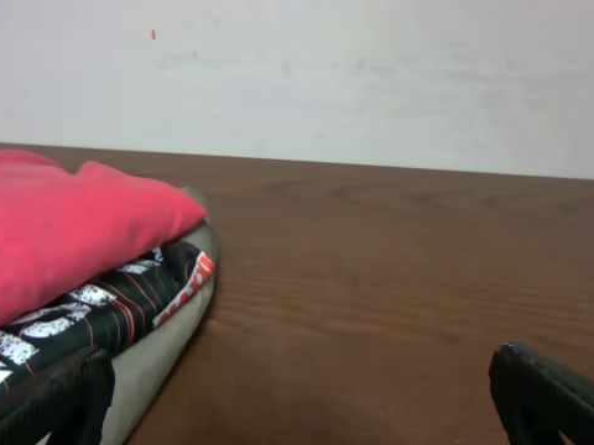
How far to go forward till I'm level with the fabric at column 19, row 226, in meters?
approx. 0.145 meters
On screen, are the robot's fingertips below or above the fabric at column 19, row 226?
below
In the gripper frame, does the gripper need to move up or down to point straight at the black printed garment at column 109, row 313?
down
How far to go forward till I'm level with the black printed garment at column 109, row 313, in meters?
approx. 0.125 meters
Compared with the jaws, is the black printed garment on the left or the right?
left
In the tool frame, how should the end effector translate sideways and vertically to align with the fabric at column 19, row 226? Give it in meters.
left: 0.173 meters, down: 0.036 meters
